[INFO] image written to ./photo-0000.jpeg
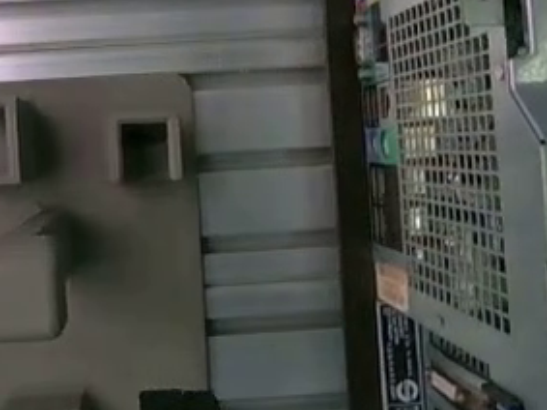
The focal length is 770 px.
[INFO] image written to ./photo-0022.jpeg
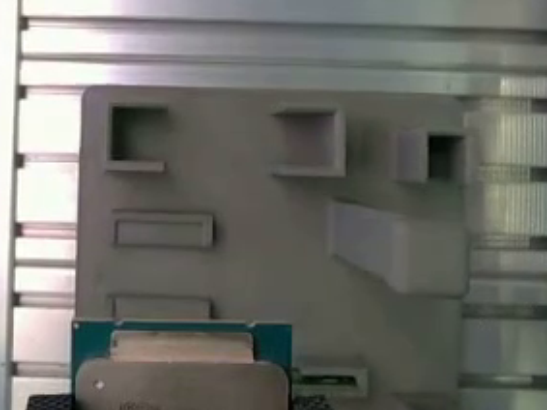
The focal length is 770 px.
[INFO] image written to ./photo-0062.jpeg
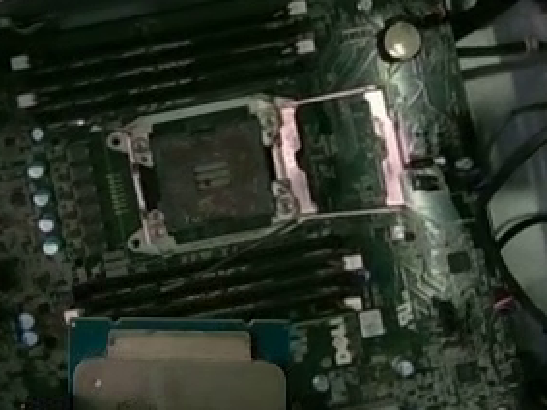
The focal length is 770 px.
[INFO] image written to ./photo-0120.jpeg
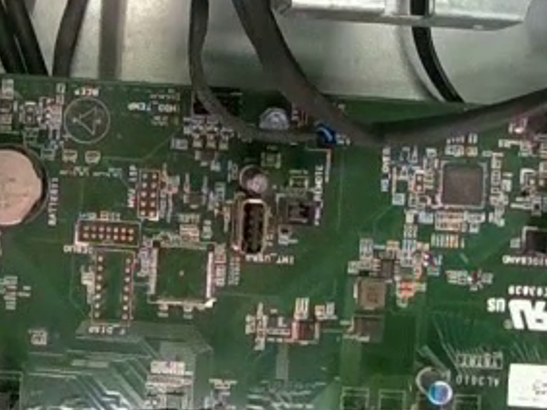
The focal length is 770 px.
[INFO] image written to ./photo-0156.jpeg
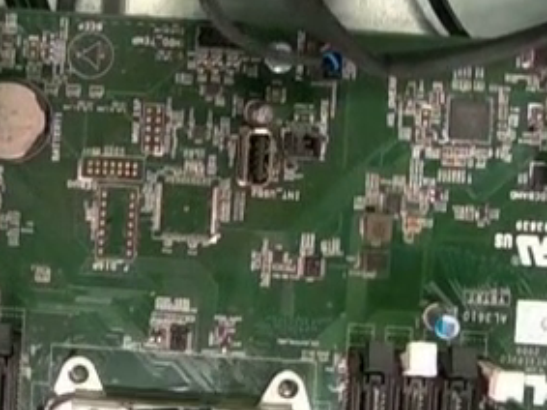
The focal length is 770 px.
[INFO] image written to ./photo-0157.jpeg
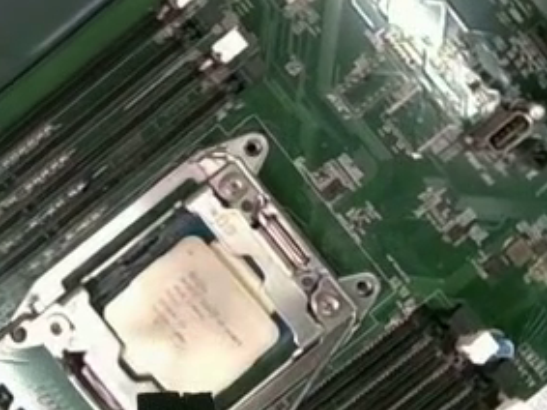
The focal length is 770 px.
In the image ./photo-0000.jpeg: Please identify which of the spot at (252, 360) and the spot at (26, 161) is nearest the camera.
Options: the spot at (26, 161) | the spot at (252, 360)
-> the spot at (26, 161)
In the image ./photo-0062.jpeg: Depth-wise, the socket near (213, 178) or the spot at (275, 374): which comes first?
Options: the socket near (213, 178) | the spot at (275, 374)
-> the spot at (275, 374)
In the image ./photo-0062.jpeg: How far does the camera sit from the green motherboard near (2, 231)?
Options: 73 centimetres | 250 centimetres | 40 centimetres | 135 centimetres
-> 40 centimetres
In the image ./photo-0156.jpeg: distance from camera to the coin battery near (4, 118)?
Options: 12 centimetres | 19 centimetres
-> 19 centimetres
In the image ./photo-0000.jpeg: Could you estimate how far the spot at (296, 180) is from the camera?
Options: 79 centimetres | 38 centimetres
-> 38 centimetres
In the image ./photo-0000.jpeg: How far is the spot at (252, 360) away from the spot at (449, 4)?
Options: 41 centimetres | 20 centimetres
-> 20 centimetres
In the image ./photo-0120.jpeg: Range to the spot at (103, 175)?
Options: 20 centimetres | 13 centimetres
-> 20 centimetres
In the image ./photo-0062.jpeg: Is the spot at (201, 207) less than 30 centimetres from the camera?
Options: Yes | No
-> No
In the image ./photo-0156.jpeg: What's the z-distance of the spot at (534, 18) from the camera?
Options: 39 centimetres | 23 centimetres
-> 23 centimetres
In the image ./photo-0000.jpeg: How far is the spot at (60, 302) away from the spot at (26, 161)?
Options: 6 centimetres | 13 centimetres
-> 13 centimetres
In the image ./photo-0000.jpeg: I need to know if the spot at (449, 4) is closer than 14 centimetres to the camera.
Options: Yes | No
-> No
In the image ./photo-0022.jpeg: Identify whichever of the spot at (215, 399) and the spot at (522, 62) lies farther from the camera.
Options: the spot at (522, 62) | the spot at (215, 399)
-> the spot at (522, 62)
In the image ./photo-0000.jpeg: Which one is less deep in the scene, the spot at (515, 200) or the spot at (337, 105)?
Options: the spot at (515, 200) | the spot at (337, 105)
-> the spot at (515, 200)
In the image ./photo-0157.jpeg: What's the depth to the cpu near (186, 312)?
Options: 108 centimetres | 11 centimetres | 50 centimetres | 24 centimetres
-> 24 centimetres
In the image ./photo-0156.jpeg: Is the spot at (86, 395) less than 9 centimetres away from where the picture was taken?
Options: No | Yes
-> No
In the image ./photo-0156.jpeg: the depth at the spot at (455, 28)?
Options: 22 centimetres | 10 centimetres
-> 22 centimetres
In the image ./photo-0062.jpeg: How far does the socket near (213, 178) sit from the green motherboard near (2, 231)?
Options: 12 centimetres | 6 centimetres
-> 12 centimetres
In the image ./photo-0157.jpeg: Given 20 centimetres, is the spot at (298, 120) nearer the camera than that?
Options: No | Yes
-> No
